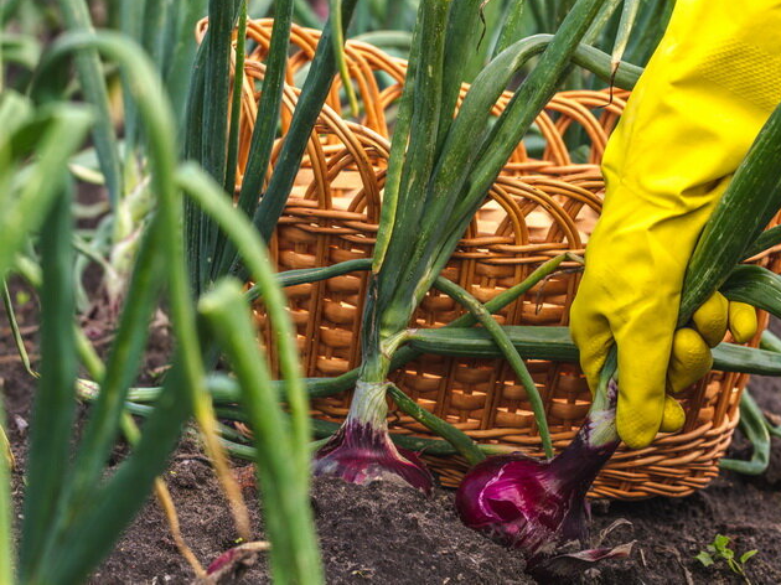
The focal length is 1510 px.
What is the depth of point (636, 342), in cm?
88.4
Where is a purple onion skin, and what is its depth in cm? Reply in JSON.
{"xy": [534, 498], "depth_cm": 89.2}
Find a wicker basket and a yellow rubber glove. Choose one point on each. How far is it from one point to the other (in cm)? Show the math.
Wicker basket: pixel (479, 264), depth ≈ 95.3 cm
Yellow rubber glove: pixel (683, 181), depth ≈ 87.5 cm
Difference across the image ≈ 12.9 cm
Depth difference = 95.3 − 87.5 = 7.8 cm
Straight-line distance = √(difference across the image² + depth difference²) = √(12.9² + 7.8²) = 15.1 cm
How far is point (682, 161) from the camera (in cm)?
88.2
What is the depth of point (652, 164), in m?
0.888
